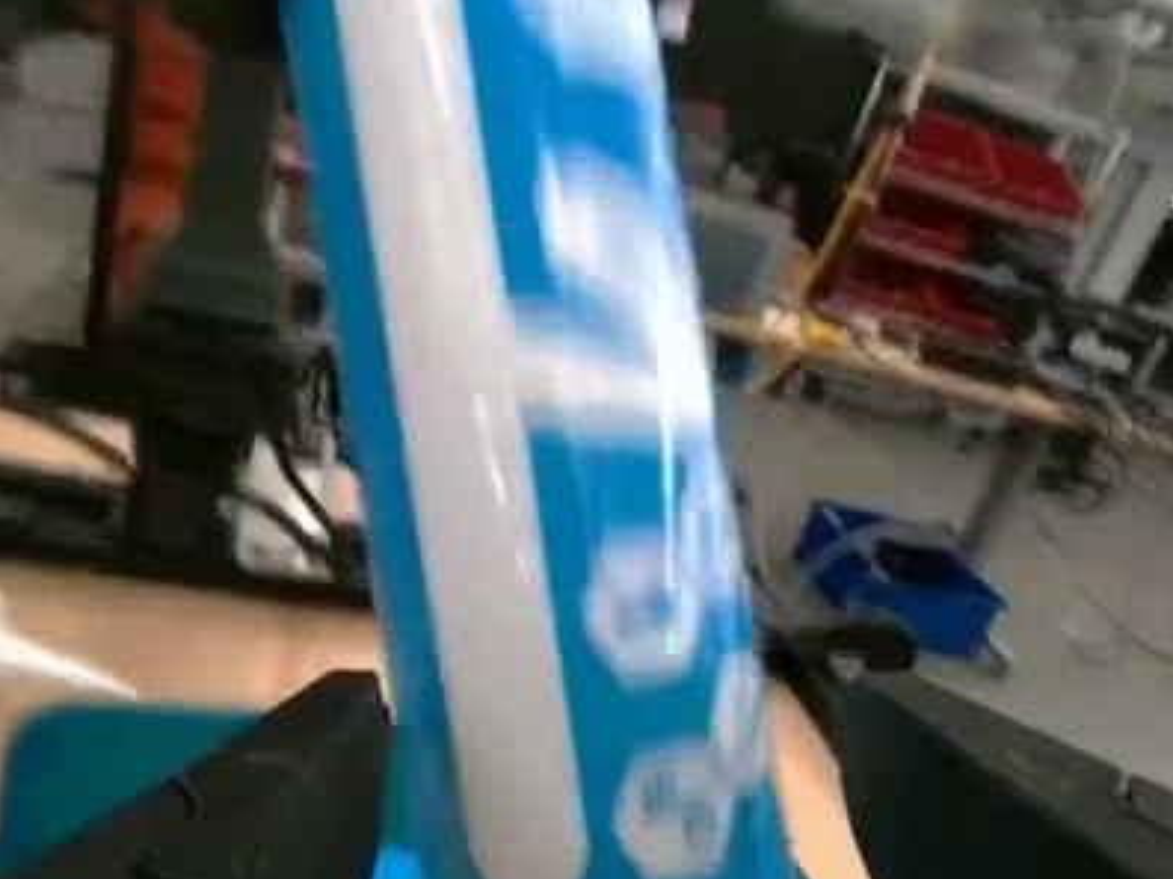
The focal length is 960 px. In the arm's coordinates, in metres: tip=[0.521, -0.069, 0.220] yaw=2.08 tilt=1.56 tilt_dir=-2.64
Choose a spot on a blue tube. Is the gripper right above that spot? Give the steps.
Blue tube: pixel (531, 495)
Going straight down, the gripper lands at: (612, 692)
Gap right in the image ≈ -0.015 m
Gap up in the image ≈ -0.005 m (as if seen from straight overhead; perspective puts the point's pixel above the landing spot)
Image right, in the arm's axes = (cos(yaw), sin(yaw)) = (cos(2.08), sin(2.08)) = (-0.487, 0.873)
Image up, in the arm's axes = (-sin(yaw), cos(yaw)) = (-0.873, -0.487)
Move = gap right × image right + gap up × image up = -0.015 × (-0.487, 0.873) + (-0.005) × (-0.873, -0.487) = (0.012, -0.011) m
Target = tip + move = (0.521, -0.069) + (0.012, -0.011) = (0.533, -0.080) m
Length of the move = √(0.012² + (-0.011)²) = 0.016 m
Lined up (within 0.02 m)? 0.016 < 0.02, so yes
